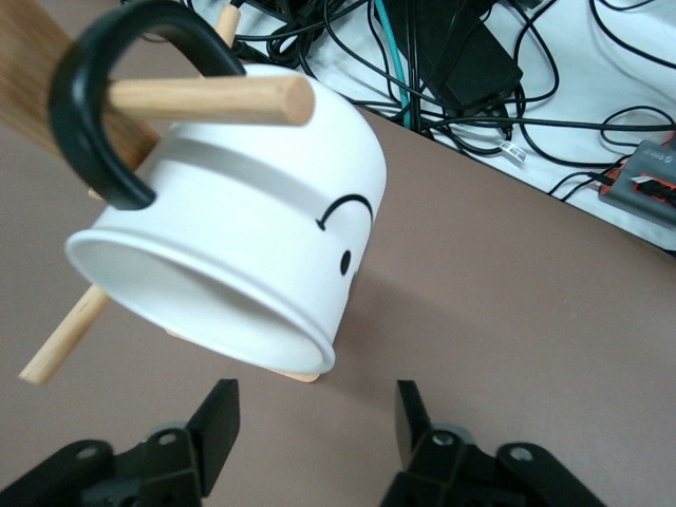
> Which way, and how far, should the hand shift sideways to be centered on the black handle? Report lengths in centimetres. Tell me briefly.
5.2 cm left, approximately.
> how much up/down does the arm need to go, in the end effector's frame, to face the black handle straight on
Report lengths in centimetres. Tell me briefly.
A correction of 11.1 cm up.
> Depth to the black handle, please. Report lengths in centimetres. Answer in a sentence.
That's 9.8 cm.
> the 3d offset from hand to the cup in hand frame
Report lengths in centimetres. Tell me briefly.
Roughly 1.9 cm left, 7.1 cm up and 4.9 cm back.
